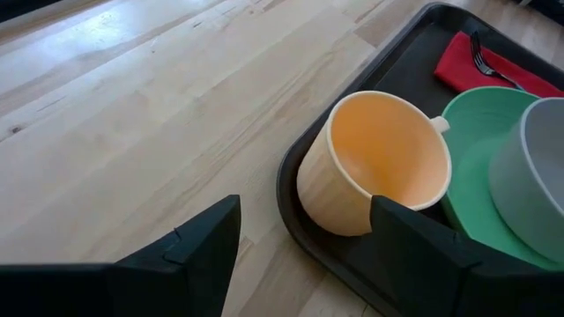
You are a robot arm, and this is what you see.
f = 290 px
The side offset from the fingertips to the fork at (482, 66) works out to 26.0 cm right.
In the pointing direction, the distance still to close between the jaws and the cup at (527, 162) is 11.6 cm.
Distance from the claw tips to the tray at (410, 56) is estimated at 34.6 cm.
Measured along the approach axis, the fingertips are short of the fork at (482, 66) by 31.2 cm.
To reach the cup at (527, 162), the hand has to go right.
Viewed through the wrist-mounted camera, the fork at (482, 66) is displaced vertically from the gripper's boresight by 4.5 cm up.
